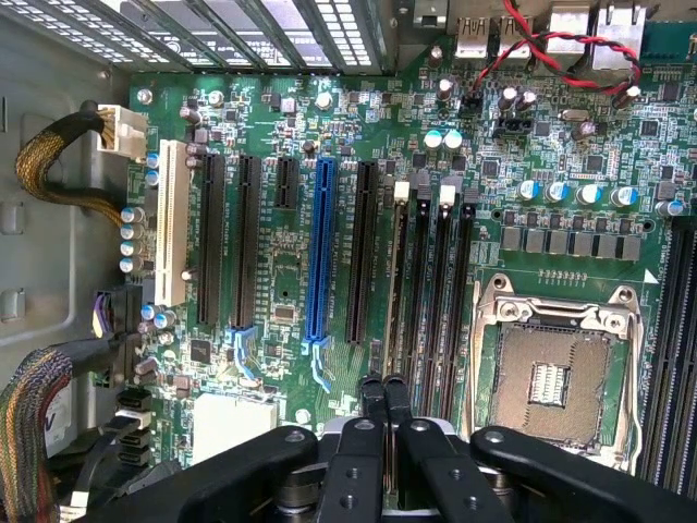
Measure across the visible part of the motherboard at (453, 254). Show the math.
Real size ~ 27.0 cm
Edge pixels: (122, 250), (668, 257)
Size in the image = sqrt((668 - 122)**2 + (257 - 250)**2) = 546 px
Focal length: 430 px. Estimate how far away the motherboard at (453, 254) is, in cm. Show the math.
Distance from the camera = focal length * real size / size in the image = 430 * 27.0 / 546 = 21.3 cm
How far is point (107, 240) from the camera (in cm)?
23.4
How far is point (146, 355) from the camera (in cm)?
24.6
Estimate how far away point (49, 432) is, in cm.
21.4
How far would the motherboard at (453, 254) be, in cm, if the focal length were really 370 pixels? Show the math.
Distance from the camera = focal length * real size / size in the image = 370 * 27.0 / 546 = 18.3 cm
